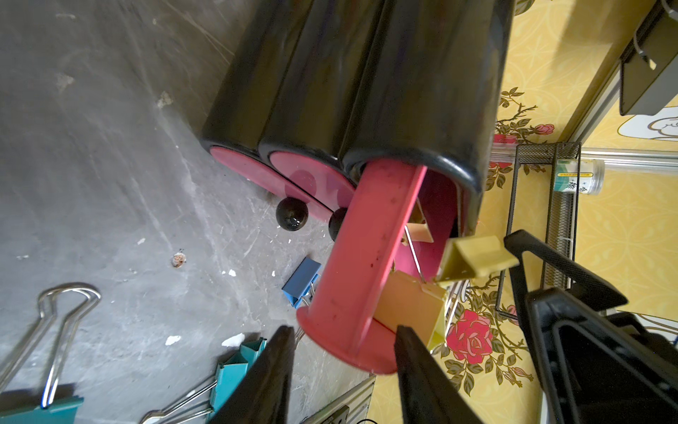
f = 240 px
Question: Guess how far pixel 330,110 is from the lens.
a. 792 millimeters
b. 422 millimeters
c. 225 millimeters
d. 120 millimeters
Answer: d. 120 millimeters

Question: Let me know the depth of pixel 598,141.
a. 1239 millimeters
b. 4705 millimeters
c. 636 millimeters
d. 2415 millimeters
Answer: c. 636 millimeters

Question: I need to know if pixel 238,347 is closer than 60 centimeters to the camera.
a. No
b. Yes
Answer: b. Yes

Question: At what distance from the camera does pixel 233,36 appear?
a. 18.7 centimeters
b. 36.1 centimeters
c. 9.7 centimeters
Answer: a. 18.7 centimeters

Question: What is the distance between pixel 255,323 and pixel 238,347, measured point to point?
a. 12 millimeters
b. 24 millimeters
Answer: b. 24 millimeters

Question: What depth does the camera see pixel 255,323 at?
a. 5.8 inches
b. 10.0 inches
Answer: b. 10.0 inches

